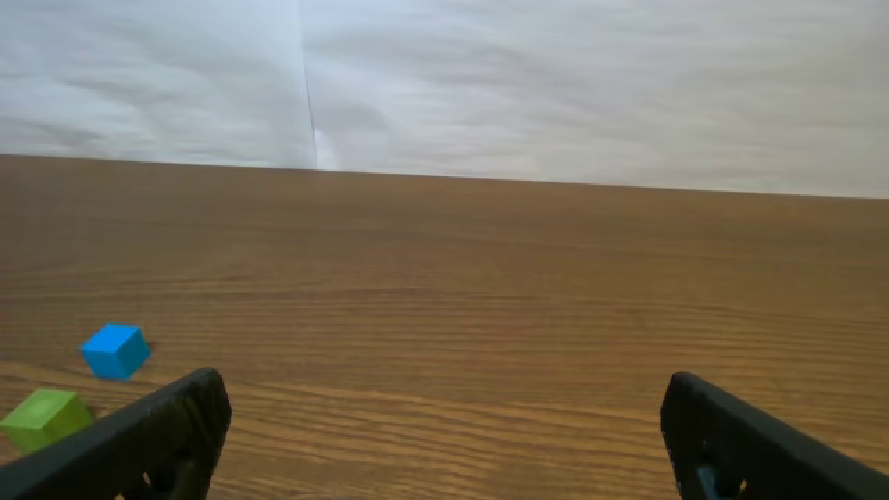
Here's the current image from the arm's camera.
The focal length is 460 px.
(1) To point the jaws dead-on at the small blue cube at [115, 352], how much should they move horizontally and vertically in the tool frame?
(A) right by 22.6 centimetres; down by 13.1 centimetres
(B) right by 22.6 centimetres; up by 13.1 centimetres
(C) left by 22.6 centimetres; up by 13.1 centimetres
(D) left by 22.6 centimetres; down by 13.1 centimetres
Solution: D
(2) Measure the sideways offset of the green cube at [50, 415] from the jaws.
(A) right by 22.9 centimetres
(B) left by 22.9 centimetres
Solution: B
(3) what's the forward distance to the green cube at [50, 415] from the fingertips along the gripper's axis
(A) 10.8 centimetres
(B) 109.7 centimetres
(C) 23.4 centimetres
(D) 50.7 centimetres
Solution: A
